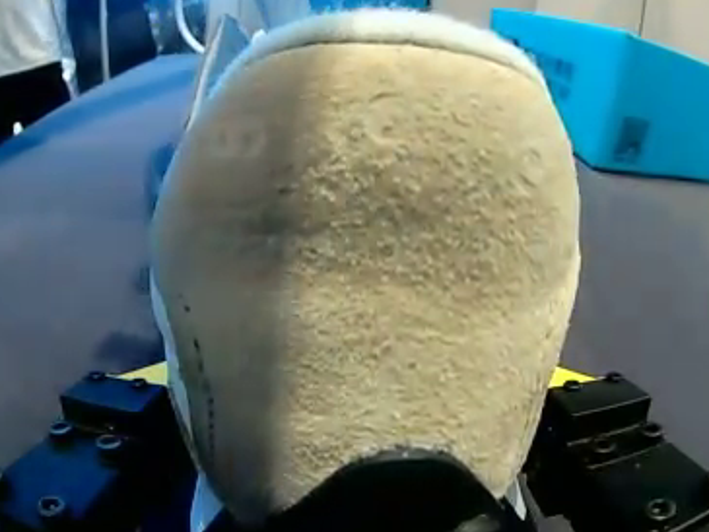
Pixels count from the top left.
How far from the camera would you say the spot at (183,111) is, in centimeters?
41.0 centimeters
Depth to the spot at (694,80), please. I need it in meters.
0.284 meters
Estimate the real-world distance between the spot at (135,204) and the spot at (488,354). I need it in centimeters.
24.8 centimeters
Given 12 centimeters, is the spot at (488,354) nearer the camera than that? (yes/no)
yes
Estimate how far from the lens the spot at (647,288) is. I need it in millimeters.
201 millimeters
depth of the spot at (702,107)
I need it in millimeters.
303 millimeters
